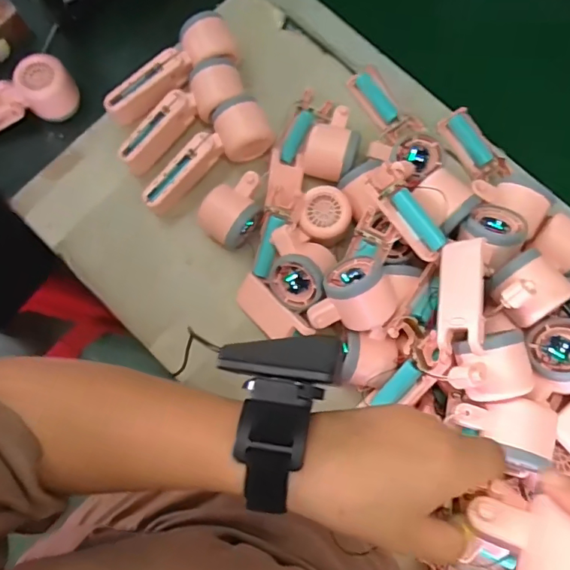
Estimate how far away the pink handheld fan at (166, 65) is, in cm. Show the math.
Endpoints: (104, 106), (228, 27)
Physical span: about 17.3 cm
Span in pixels = sqrt((228 - 104)^2 + (106 - 27)^2) = 147 px
Focal length: about 490 px
Distance = focal length * physical span / span in pixels = 490 * 17.3 / 147 = 57.7 cm
